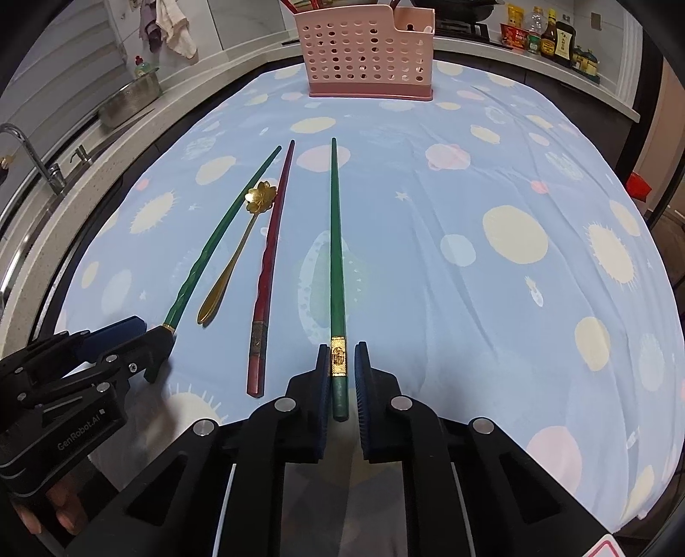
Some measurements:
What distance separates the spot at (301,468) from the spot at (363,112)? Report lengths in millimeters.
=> Roughly 338mm in a straight line.
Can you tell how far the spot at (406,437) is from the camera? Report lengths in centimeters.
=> Depth: 6.5cm.
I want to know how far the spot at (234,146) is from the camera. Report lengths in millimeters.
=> Close to 262mm.
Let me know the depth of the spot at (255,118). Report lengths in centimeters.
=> 30.2cm or so.
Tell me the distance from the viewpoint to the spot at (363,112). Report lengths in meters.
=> It's roughly 0.266m from the lens.
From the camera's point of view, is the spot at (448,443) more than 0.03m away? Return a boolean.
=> True
